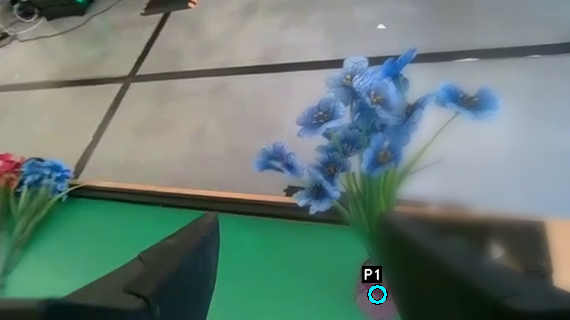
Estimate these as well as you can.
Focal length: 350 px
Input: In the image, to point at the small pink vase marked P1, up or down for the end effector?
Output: Down
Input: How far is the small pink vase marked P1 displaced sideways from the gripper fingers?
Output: Right 112 millimetres
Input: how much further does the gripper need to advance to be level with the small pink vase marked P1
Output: 220 millimetres
